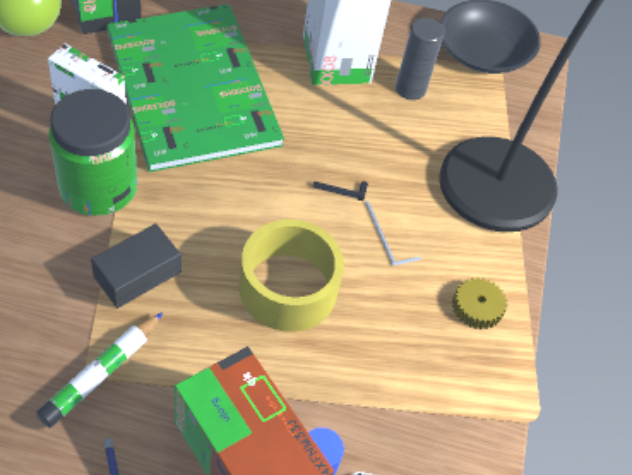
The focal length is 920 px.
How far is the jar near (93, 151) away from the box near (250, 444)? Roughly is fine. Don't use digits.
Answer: two hundred ninety-nine millimetres
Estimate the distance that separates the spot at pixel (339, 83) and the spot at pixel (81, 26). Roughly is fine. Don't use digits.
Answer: three hundred millimetres
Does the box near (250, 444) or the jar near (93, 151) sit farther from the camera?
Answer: the jar
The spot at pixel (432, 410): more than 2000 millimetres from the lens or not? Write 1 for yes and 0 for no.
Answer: 0
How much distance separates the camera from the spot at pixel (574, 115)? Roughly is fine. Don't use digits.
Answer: two thousand one hundred ninety-seven millimetres
